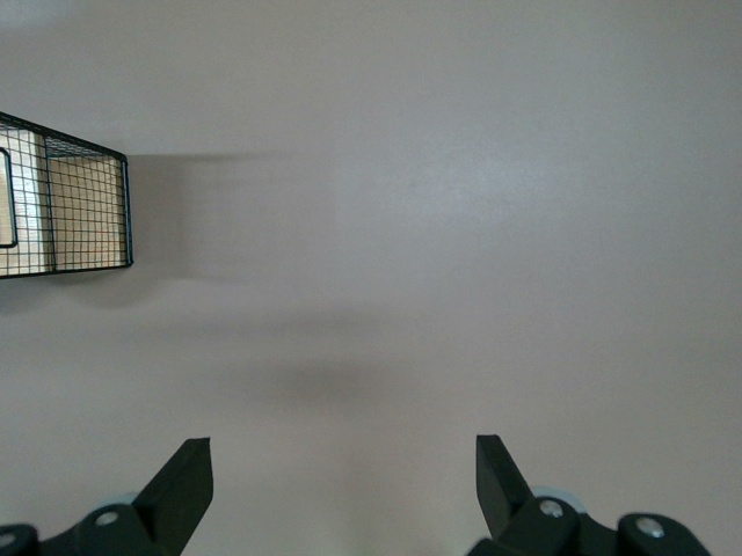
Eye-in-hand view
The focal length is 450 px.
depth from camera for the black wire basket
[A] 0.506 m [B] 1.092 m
A

